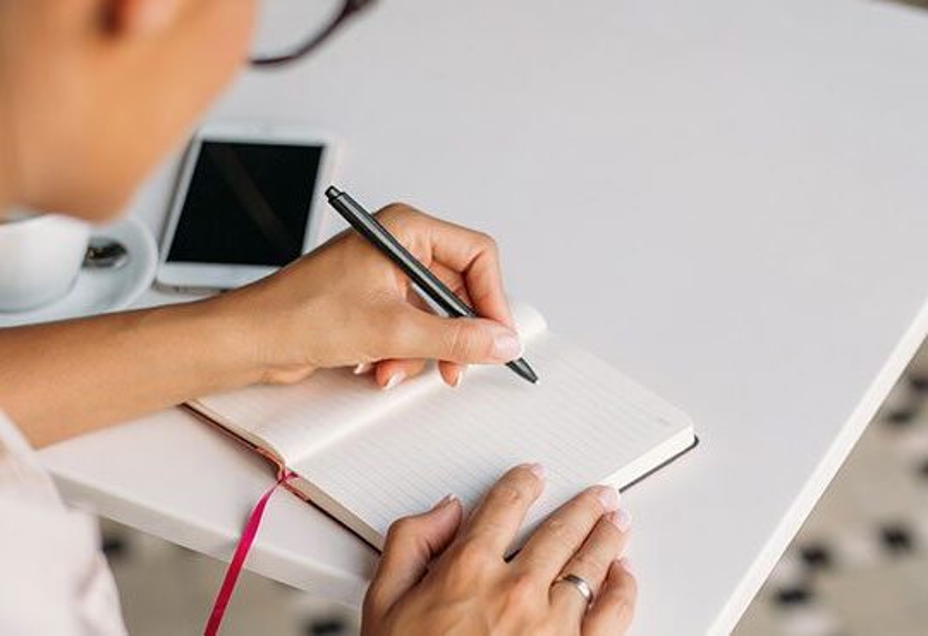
From the white smartphone @ [244, 205] to the black pen @ [409, 265] it is 13.3cm.
Along the camera's viewing axis, the black pen is 106.7cm out.
Point [512, 310] sits 108.0cm from the camera.
The distance between the lens and the white smartphone is 116.3cm.
